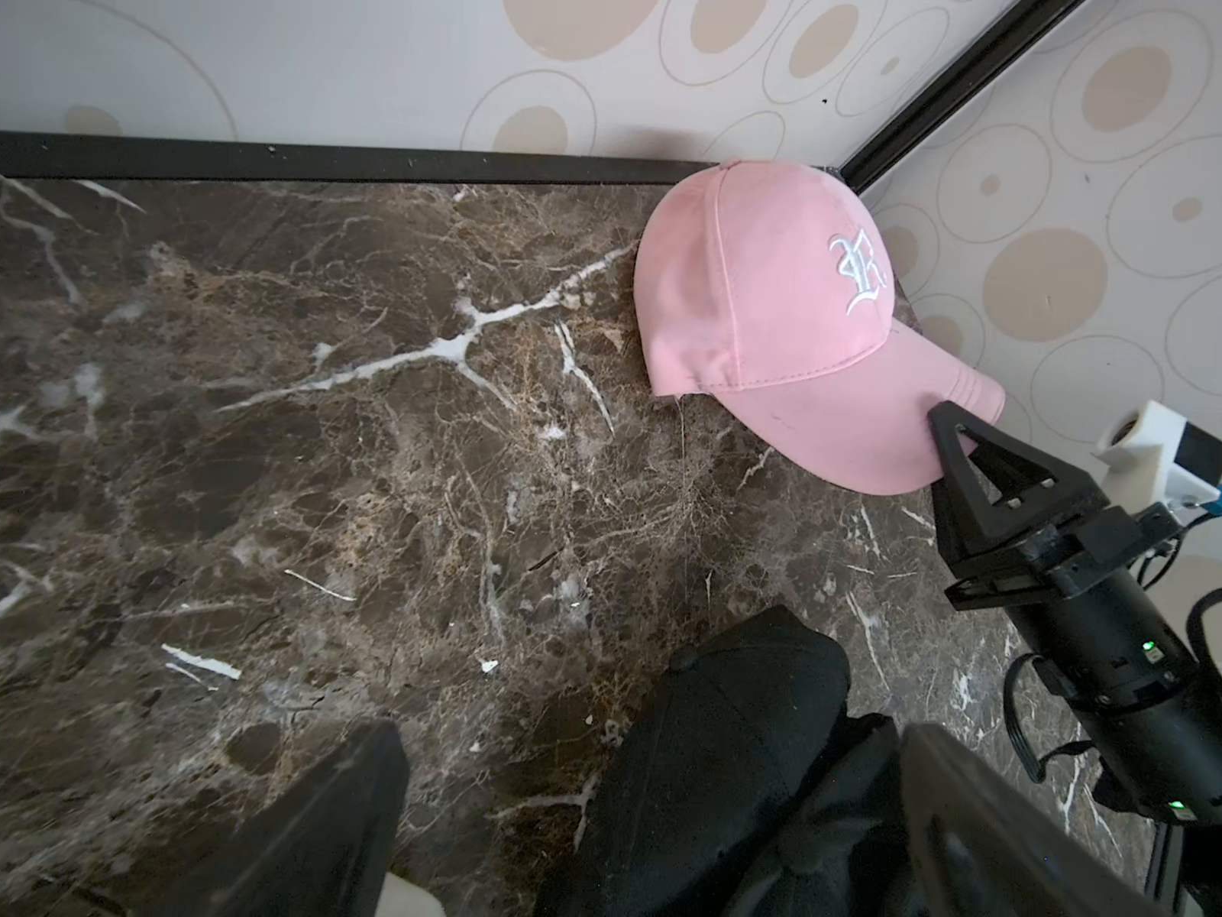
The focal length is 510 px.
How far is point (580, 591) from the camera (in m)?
0.271
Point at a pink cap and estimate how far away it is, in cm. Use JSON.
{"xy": [764, 281], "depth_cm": 28.9}
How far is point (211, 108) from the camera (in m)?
0.250
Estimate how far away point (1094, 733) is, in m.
0.252
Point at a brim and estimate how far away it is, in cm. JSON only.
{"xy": [845, 422], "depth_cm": 30.7}
